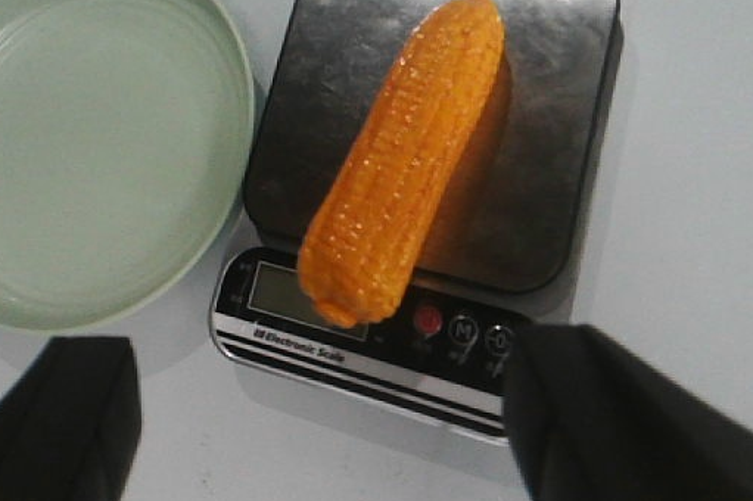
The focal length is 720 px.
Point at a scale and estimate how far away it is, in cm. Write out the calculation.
Location: (497, 268)
Edges: (260, 129), (585, 213)
Size in pixels = √((585 − 260)² + (213 − 129)²) = 336 px
Physical size ≈ 13.8 cm
Depth = focal length × physical size / size in pixels = 720 × 13.8 / 336 = 29.6 cm
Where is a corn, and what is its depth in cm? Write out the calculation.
Location: (366, 233)
Edges: (357, 137), (449, 176)
Size in pixels = √((449 − 357)² + (176 − 137)²) = 100 px
Physical size ≈ 3.7 cm
Depth = focal length × physical size / size in pixels = 720 × 3.7 / 100 = 26.6 cm
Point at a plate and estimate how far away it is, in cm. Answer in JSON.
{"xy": [78, 130], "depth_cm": 38.2}
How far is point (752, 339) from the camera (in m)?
0.29
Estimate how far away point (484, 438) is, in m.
0.28
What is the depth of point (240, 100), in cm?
35.0
